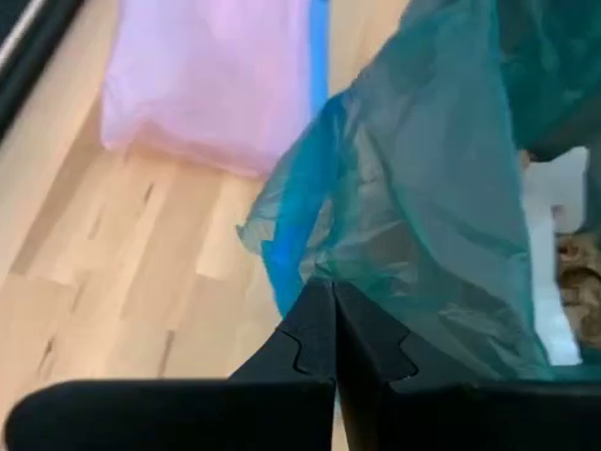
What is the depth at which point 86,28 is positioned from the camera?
1.284ft

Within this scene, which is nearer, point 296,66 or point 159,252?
point 159,252

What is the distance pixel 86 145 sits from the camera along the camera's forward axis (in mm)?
348

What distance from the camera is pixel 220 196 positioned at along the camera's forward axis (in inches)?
13.77

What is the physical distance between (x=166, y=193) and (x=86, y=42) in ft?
0.582

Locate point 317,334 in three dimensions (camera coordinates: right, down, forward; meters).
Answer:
(0.003, 0.019, 0.072)

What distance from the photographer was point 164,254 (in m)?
0.325

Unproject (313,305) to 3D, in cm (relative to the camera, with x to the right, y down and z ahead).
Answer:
(0.3, 1.7, 8.6)

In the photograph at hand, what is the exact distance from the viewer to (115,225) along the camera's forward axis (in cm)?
32.7

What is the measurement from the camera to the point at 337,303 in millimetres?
88

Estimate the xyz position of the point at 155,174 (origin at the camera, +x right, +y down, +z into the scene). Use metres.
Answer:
(-0.123, -0.043, 0.348)

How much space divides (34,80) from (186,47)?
13.8cm

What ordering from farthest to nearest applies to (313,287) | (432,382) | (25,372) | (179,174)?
(179,174) > (25,372) > (313,287) > (432,382)

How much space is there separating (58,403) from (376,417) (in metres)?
0.050

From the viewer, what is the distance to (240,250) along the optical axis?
1.101ft

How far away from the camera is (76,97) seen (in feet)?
1.190

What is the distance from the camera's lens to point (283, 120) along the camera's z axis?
1.243 feet

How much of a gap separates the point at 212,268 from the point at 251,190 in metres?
0.077

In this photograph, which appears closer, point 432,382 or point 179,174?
point 432,382

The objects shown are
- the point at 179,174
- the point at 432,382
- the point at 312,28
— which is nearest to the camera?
the point at 432,382

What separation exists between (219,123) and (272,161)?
55 millimetres

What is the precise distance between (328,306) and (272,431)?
5.1cm

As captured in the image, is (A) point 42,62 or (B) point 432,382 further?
(A) point 42,62
